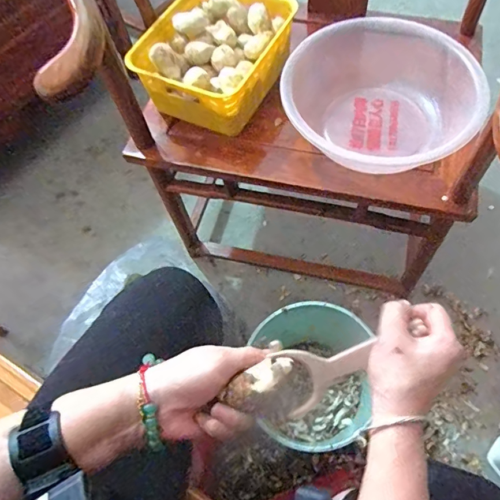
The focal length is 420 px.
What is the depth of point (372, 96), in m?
0.624
